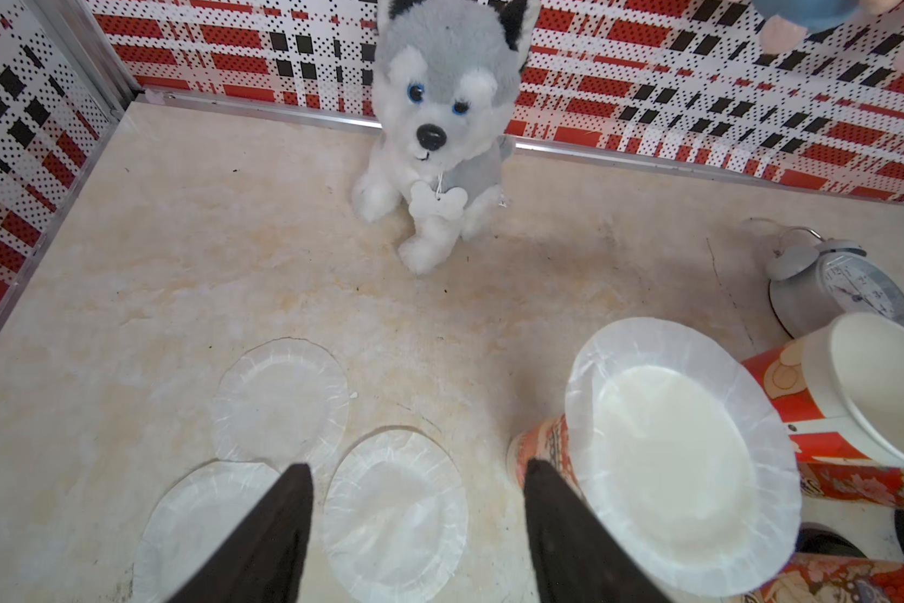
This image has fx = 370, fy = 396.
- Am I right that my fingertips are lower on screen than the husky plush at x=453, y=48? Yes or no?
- yes
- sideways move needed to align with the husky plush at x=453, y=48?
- 24 millimeters right
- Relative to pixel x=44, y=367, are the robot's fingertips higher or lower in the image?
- lower
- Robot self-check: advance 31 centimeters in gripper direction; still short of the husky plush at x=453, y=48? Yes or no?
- no
